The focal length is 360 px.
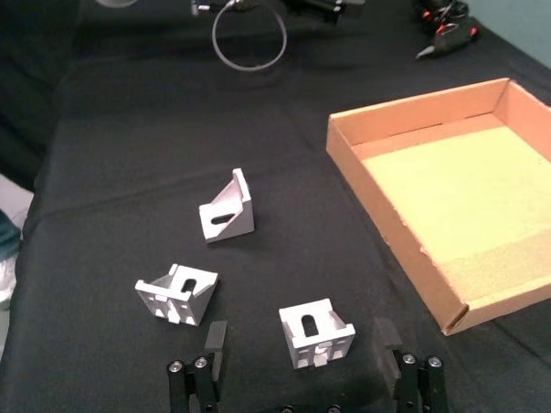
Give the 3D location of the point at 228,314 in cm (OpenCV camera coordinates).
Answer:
(-3.2, 7.4, 24.6)

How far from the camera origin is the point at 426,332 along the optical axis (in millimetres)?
238

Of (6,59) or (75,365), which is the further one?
(6,59)

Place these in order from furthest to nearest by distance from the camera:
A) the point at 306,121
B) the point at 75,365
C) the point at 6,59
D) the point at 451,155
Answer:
1. the point at 6,59
2. the point at 306,121
3. the point at 451,155
4. the point at 75,365

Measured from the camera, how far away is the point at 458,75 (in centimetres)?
44.9

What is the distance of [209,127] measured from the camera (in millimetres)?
381

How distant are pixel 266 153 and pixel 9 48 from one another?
2.888ft

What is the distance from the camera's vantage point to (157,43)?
505 mm

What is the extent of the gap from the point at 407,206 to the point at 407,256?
0.067 meters

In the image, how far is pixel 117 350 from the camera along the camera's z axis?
0.231m

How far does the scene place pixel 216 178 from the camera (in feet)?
1.091

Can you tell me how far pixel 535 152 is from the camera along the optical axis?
35.4 cm

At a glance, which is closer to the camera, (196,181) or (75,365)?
(75,365)

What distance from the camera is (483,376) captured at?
220mm

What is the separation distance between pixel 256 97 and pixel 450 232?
0.255 metres

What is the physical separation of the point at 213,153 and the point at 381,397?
0.822 ft

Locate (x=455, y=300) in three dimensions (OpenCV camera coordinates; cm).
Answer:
(10.8, 5.6, 21.5)

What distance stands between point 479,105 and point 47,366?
1.454ft

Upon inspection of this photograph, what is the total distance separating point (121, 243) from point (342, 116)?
21.8 centimetres

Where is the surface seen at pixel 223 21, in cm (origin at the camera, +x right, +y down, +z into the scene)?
(-7.9, -28.2, 54.4)

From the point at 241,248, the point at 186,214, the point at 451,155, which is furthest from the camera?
the point at 451,155

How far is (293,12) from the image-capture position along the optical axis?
37.6 cm

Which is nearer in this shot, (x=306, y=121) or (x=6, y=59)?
(x=306, y=121)
